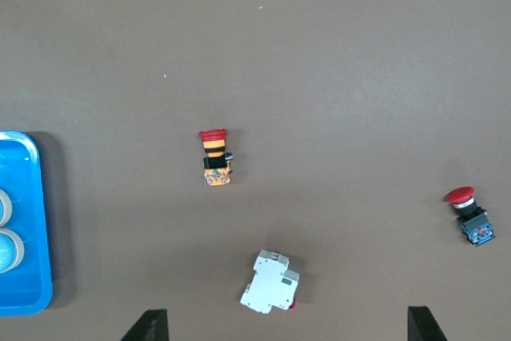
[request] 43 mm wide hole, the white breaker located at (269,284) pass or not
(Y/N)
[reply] N
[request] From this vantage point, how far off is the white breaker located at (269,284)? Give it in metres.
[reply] 0.564 m
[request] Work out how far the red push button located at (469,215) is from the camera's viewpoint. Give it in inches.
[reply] 22.1 in
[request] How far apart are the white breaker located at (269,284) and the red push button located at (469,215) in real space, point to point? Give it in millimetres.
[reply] 293 mm
